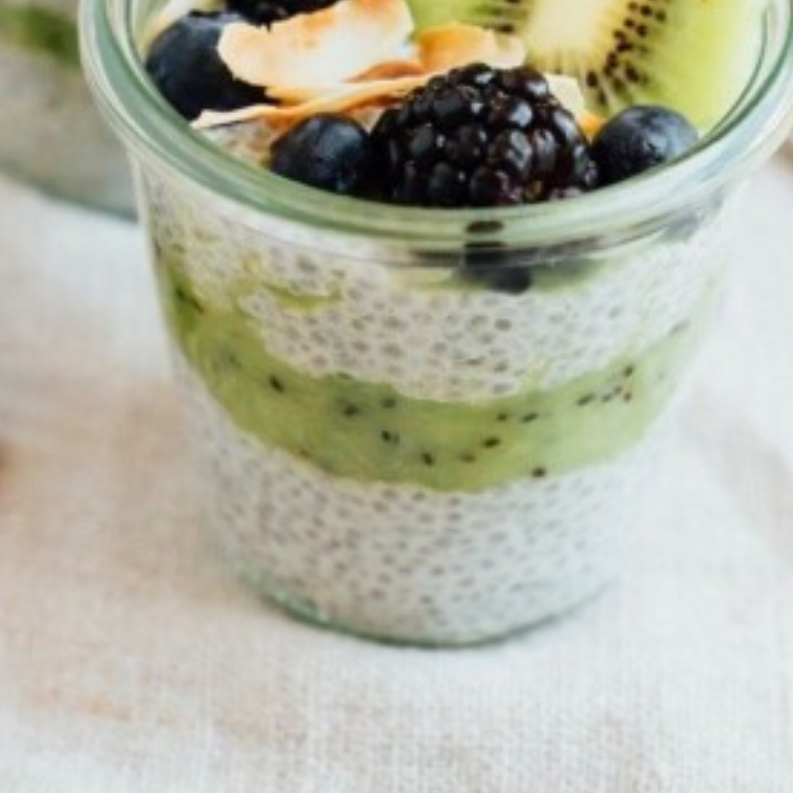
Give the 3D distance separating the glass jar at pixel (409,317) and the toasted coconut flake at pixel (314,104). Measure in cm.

3.1 centimetres.

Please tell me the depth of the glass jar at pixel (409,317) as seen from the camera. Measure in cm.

37.9 centimetres.

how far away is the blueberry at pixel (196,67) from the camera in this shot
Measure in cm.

39.8 centimetres.

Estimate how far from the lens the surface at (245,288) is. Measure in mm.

392 millimetres.

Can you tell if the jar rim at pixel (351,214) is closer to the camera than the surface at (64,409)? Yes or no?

Yes.

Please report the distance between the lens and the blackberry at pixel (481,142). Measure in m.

0.370 metres.

